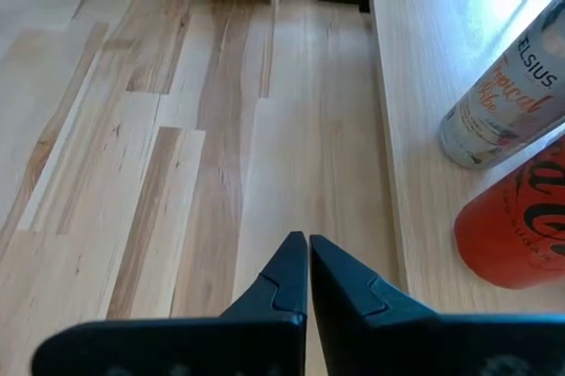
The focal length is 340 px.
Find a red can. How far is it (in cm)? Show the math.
Location: (533, 228)
Edge pixels: (529, 160), (555, 278)
Size in pixels = √((555 − 529)² + (278 − 160)²) = 121 px
Physical size ≈ 6.7 cm
Distance = focal length × physical size / size in pixels = 340 × 6.7 / 121 = 18.8 cm
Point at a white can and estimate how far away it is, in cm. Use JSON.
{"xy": [546, 78], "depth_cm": 18.6}
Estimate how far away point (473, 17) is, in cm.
36.5
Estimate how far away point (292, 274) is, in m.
0.074
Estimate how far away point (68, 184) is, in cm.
28.7
